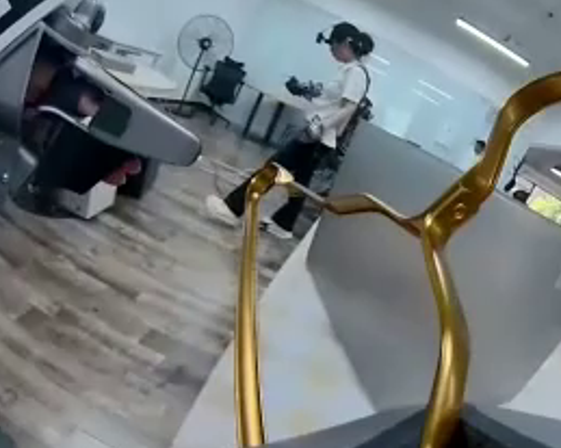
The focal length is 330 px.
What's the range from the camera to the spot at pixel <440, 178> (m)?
0.294
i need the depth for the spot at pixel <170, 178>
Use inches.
131.4
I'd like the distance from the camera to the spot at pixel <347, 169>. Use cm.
51.8
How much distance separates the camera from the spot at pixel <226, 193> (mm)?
3514
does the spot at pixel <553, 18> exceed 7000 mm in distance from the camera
no
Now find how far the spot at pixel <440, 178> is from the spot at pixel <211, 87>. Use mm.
6987
